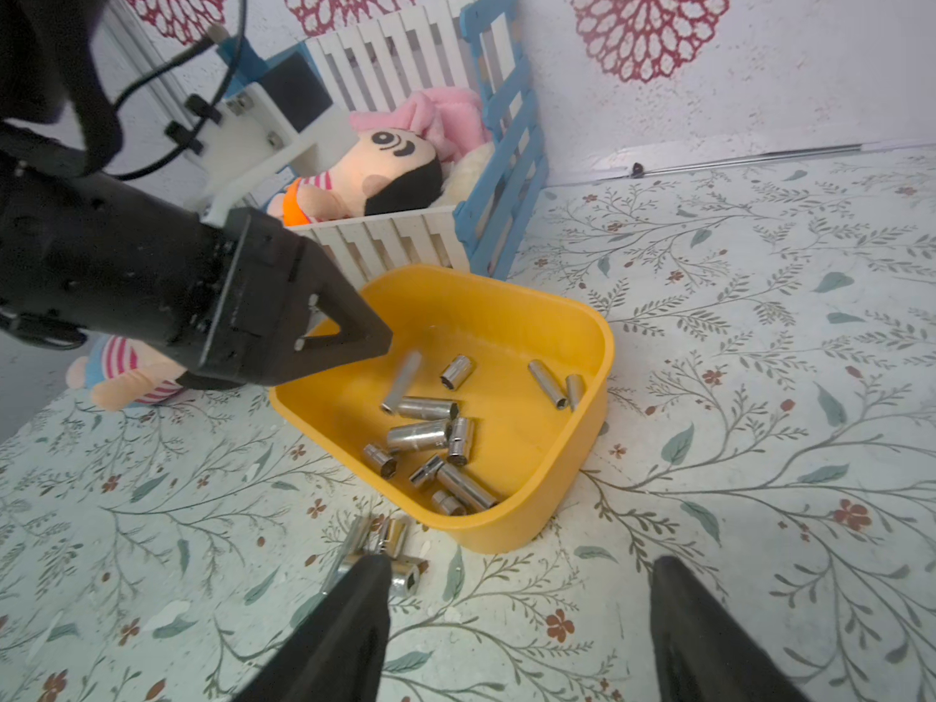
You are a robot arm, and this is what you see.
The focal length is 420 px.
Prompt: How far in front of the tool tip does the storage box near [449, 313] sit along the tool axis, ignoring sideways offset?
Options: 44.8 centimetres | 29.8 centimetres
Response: 29.8 centimetres

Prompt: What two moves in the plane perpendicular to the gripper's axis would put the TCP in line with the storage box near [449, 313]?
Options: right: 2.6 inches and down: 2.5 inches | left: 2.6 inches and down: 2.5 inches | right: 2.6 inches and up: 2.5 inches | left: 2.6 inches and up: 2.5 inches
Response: left: 2.6 inches and down: 2.5 inches

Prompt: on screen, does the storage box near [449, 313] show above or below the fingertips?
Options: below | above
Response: above

